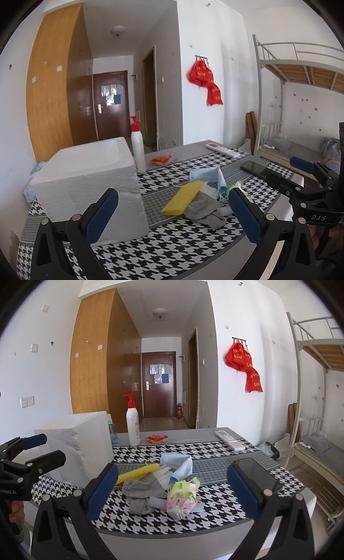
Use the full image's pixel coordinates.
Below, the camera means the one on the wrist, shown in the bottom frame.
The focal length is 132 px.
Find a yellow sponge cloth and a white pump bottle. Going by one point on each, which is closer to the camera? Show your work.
Yellow sponge cloth: pixel (137, 472), depth ≈ 28.9 cm
White pump bottle: pixel (132, 426), depth ≈ 46.8 cm
Comparison: 28.9 < 46.8
Answer: yellow sponge cloth
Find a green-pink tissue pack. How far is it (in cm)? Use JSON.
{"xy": [183, 496], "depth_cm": 21.8}
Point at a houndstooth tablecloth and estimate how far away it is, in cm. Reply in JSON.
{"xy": [215, 514], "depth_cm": 19.6}
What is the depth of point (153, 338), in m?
3.325
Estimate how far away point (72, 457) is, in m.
0.220
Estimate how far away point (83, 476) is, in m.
0.236
